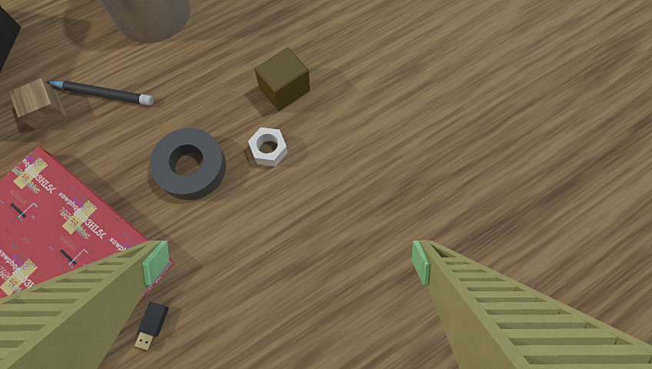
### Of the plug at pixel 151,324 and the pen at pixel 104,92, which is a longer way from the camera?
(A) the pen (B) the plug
(A) the pen

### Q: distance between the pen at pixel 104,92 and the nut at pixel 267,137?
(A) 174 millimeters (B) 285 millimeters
(A) 174 millimeters

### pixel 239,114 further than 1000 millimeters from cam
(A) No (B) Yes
(A) No

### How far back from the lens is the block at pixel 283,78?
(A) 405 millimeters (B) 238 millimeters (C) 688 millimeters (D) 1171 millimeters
(A) 405 millimeters

